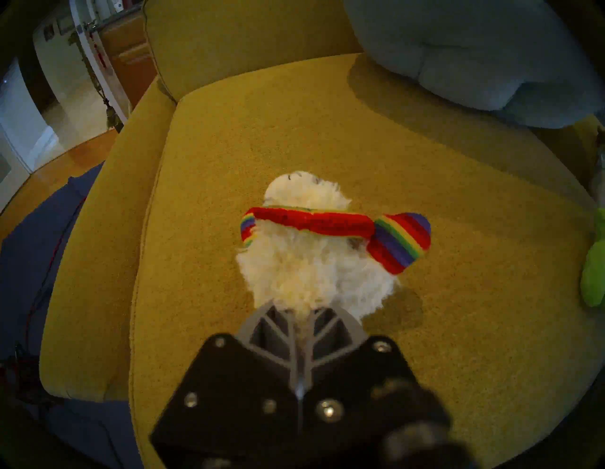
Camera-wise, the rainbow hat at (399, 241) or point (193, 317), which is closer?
the rainbow hat at (399, 241)

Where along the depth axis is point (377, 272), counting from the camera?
approx. 110 millimeters

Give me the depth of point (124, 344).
approx. 198 millimeters

